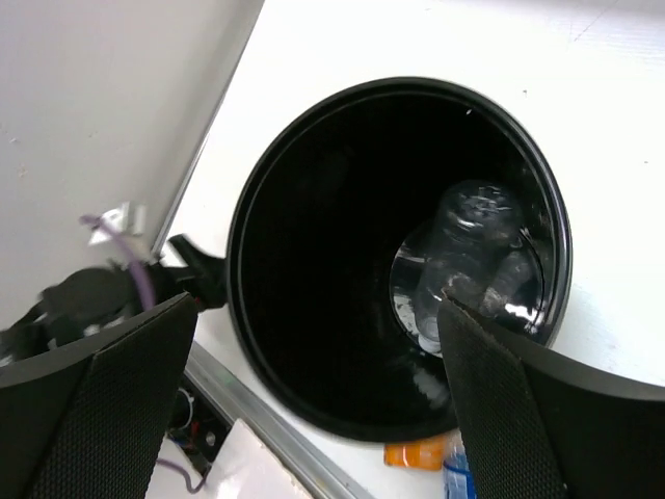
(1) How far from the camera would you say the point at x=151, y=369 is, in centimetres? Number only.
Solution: 11.2
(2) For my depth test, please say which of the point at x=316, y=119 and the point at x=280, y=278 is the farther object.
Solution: point at x=280, y=278
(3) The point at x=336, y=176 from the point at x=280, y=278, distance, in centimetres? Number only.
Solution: 10.1
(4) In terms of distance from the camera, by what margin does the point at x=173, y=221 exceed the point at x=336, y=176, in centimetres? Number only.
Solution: 47.3
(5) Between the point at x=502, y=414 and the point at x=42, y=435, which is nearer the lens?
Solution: point at x=42, y=435
